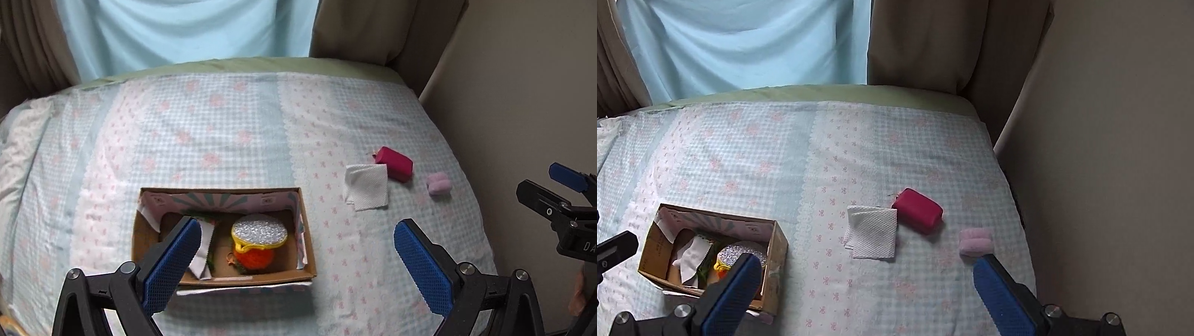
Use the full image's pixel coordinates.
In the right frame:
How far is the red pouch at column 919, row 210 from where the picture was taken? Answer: 0.528 m
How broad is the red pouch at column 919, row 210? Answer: 0.078 m
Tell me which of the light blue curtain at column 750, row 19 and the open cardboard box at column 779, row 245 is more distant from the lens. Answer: the light blue curtain
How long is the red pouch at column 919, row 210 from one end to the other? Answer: 0.110 m
